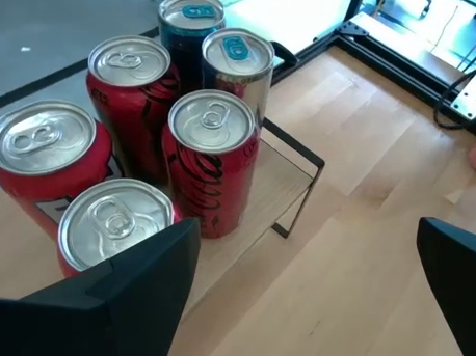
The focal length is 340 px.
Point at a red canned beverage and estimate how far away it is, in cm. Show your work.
Location: (53, 159)
Edges: (9, 196), (91, 117)
Apparent size = √((91 - 9)² + (196 - 117)²) = 114 px
Physical size ≈ 6.1 cm
Depth = focal length × physical size / apparent size = 340 × 6.1 / 114 = 18.2 cm
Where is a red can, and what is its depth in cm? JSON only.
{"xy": [122, 211], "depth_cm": 17.3}
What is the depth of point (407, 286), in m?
0.463
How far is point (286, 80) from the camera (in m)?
0.659
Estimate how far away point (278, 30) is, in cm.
224.3
